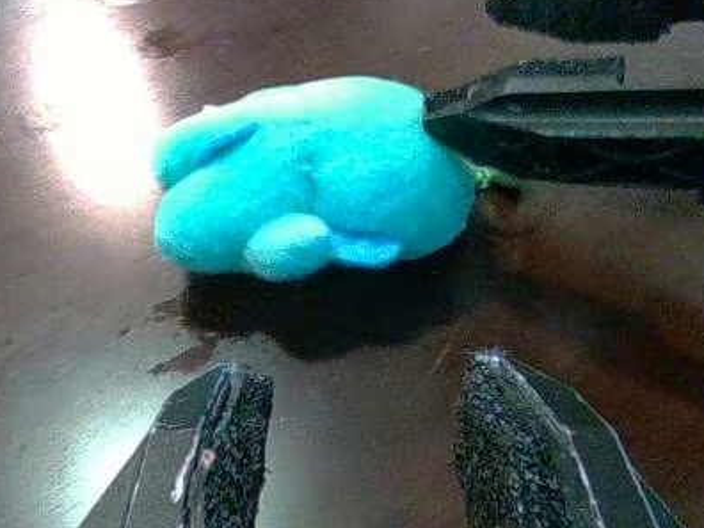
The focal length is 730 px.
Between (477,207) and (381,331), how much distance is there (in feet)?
0.199

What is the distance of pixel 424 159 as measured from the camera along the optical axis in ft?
0.655

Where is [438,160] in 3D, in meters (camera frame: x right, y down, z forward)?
(0.023, -0.028, 0.201)

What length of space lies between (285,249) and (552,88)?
7.8 cm

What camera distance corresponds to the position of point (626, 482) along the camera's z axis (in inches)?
3.07

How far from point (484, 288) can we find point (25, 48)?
0.236 metres

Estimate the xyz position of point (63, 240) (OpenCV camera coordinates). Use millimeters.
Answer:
(-93, -8, 226)

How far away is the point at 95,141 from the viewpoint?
0.265 meters

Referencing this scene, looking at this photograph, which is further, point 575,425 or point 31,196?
point 31,196

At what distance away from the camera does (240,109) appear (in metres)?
0.200

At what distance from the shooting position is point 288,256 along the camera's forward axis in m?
0.196

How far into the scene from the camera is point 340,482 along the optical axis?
173mm

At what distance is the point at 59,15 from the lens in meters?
0.342

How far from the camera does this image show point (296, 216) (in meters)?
0.199

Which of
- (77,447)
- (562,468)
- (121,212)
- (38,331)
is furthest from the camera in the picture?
(121,212)

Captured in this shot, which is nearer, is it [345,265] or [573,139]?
[573,139]

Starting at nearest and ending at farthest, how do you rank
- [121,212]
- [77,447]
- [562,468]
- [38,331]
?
[562,468] → [77,447] → [38,331] → [121,212]

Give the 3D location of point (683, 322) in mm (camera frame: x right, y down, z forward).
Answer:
(92, 17, 209)

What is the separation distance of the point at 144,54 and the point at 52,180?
0.091m

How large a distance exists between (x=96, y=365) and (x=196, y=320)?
3.1 centimetres

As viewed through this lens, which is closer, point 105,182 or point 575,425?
point 575,425

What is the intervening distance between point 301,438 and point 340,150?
0.077 meters

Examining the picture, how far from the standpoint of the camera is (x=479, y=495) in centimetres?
9.7
